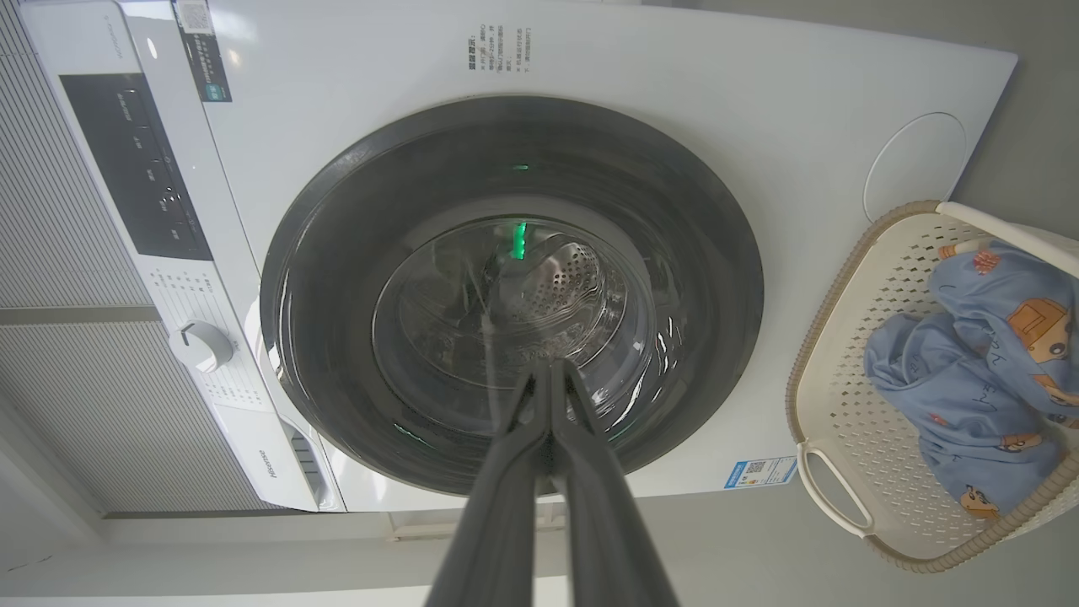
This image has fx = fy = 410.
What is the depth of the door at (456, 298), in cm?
35.9
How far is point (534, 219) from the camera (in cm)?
36.9
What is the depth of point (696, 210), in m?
0.34
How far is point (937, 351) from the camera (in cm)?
37.4
